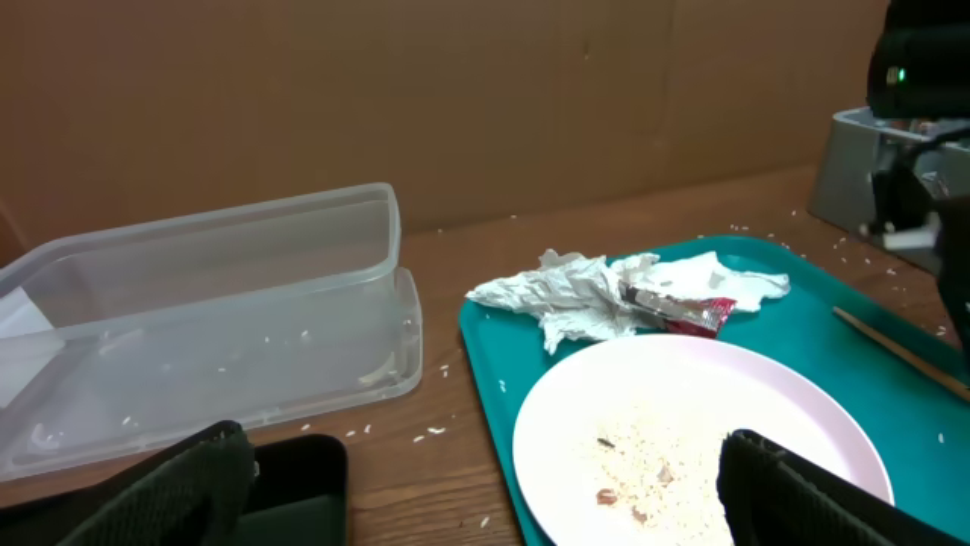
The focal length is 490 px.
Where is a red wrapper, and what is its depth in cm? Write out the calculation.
Location: (694, 317)
Edges: (634, 307), (726, 319)
Size in pixels = sqrt((726 - 634)^2 + (319 - 307)^2) = 93 px
Real size: about 6.4 cm
Distance = focal length * real size / size in pixels = 490 * 6.4 / 93 = 33.7 cm
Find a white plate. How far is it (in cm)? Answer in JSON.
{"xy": [719, 376], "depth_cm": 31.8}
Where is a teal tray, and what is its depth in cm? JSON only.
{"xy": [901, 407], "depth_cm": 29.6}
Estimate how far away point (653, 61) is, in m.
0.566
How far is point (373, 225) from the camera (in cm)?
45.1
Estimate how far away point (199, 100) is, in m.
0.506
